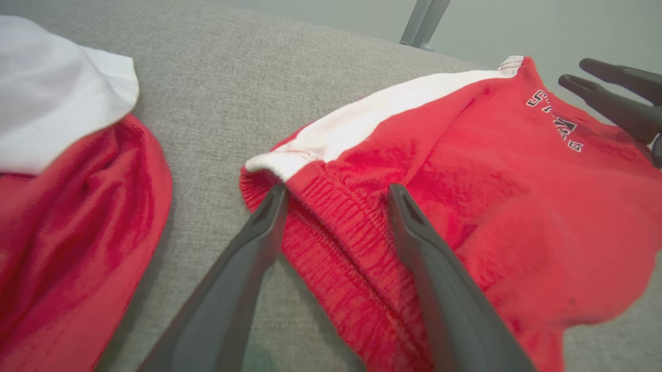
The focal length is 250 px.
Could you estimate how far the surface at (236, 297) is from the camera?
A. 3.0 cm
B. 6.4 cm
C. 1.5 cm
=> B
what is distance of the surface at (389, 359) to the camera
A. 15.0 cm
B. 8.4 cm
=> B
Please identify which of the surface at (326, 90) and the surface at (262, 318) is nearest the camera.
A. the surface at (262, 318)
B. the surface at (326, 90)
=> A
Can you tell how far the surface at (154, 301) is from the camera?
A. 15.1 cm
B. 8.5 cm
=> B
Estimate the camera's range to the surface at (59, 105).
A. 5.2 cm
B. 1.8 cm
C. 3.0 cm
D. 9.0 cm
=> D
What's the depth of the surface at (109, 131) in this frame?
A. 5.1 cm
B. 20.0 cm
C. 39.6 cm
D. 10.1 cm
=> D
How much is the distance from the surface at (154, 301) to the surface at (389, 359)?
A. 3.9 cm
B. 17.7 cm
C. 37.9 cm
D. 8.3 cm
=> D
